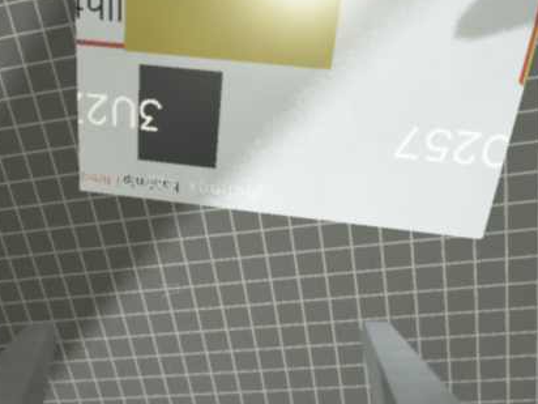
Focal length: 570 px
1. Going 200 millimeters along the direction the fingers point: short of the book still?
No.
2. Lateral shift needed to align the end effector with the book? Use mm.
It comes to 32 millimeters right.
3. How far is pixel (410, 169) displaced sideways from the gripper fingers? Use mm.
That's 65 millimeters right.
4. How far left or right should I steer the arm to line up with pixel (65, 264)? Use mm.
It comes to 60 millimeters left.
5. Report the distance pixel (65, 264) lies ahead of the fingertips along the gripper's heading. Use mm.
Approximately 101 millimeters.
